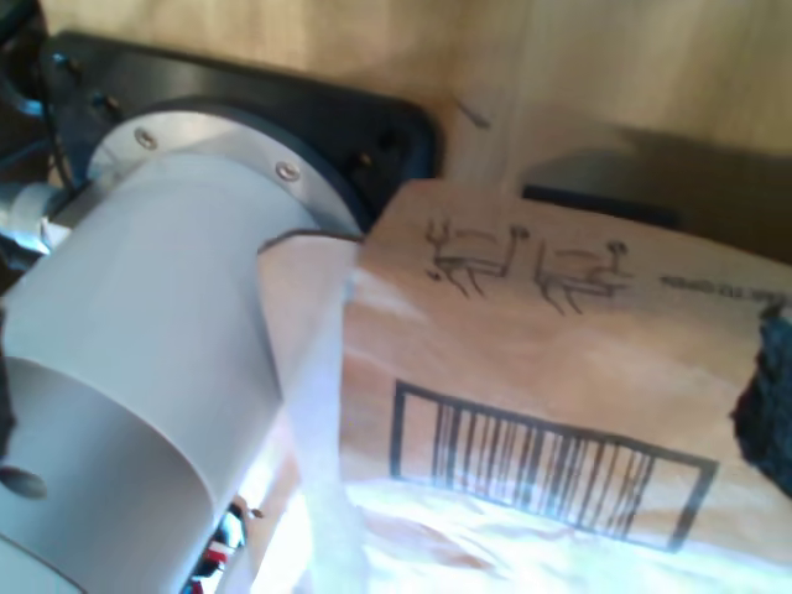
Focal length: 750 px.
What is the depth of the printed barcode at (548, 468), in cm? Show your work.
Actual size ≈ 7.5 cm
Edges: (393, 428), (698, 508)
Size in pixels = √((698 - 393)² + (508 - 428)²) = 315 px
Distance from the camera = focal length · actual size / size in pixels = 750 · 7.5 / 315 = 17.9 cm
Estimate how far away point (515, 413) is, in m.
0.179
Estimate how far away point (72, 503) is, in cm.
18.3
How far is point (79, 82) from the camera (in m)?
0.280
